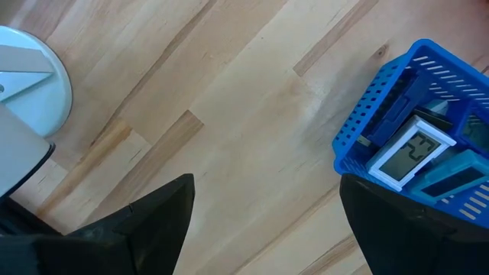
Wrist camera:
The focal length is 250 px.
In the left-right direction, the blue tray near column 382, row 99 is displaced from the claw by 9.0 centimetres right.
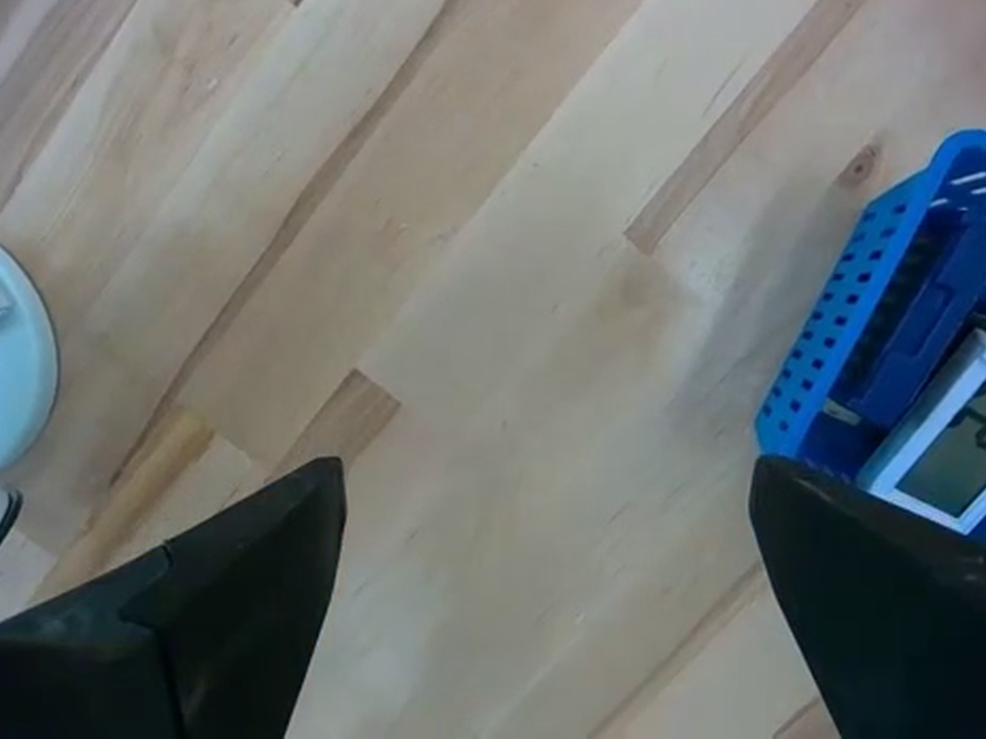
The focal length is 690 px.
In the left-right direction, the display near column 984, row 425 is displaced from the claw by 14.0 centimetres right.
